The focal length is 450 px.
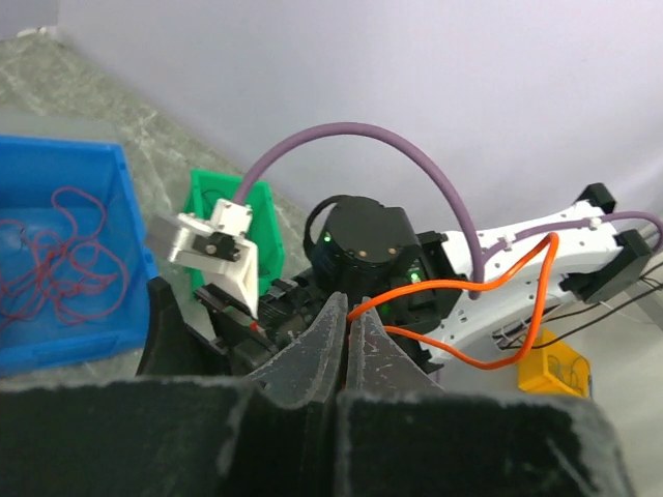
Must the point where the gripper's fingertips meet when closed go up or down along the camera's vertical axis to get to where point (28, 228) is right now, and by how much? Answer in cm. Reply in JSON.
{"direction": "up", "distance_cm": 4.3}

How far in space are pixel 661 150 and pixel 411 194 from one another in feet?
1.283

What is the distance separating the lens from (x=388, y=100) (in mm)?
707

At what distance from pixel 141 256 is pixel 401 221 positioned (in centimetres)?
32.5

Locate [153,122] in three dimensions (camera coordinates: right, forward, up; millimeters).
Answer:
(-301, 794, 215)

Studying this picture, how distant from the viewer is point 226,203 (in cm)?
28.1

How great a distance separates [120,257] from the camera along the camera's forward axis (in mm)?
574

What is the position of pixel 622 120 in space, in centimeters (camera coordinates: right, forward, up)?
(42.3, 61.0, 18.7)

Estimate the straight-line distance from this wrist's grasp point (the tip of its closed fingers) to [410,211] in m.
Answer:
0.693

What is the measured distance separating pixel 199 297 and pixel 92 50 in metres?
0.706

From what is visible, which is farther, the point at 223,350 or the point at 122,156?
the point at 122,156

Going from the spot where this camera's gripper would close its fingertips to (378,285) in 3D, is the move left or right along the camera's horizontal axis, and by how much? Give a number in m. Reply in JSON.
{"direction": "right", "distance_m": 0.026}

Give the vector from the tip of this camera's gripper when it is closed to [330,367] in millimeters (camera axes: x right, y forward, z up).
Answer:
(-8, -62, -5)

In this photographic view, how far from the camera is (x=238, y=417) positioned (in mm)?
35

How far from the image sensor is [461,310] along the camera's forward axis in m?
0.526

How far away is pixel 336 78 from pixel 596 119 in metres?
0.399

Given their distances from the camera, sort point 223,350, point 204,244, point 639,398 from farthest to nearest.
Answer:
point 639,398
point 223,350
point 204,244

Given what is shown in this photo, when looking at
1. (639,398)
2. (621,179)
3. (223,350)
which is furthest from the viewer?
(639,398)

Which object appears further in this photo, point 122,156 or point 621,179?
point 621,179

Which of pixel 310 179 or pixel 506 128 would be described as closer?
pixel 506 128

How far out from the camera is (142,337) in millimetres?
512

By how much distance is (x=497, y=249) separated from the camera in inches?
15.61

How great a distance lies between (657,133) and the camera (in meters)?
0.603

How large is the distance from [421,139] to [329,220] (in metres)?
0.483

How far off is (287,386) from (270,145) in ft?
2.587

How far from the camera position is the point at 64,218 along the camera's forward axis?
0.607m

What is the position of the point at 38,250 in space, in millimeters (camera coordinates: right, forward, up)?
(-350, 569, -2)
